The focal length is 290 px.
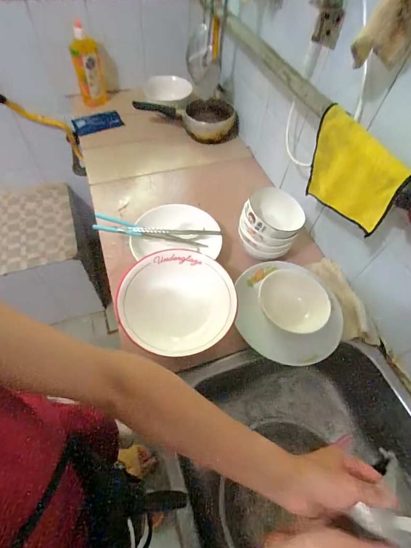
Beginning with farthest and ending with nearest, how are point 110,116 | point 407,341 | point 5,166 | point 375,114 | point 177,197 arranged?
1. point 5,166
2. point 110,116
3. point 177,197
4. point 407,341
5. point 375,114

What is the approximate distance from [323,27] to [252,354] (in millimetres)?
556

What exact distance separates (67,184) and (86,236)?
0.779 feet

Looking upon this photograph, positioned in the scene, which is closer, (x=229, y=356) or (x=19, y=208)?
(x=229, y=356)

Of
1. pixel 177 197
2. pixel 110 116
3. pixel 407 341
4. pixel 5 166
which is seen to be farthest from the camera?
pixel 5 166

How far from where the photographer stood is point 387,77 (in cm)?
38.9

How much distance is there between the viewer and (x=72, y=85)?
2.804ft

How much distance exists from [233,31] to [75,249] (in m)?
0.82

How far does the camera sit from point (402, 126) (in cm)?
42.8

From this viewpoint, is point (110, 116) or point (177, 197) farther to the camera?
point (110, 116)

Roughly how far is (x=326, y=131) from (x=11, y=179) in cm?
115.1

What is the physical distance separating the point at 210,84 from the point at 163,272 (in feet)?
2.62

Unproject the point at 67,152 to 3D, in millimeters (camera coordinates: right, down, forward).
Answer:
(-499, -440, 1027)

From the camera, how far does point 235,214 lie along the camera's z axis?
0.79 m

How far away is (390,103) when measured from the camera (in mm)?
421

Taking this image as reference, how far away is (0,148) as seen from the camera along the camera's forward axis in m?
0.94

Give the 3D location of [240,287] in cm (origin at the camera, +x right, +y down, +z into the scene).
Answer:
(6.9, 2.6, 59.6)

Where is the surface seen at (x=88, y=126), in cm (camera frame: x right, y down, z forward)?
(-36.7, -46.4, 88.3)

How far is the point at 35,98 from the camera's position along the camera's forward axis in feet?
2.89

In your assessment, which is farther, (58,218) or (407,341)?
(58,218)

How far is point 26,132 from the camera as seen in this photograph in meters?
0.96

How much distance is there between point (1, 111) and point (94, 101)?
0.27 m

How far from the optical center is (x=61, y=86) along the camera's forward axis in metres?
0.86
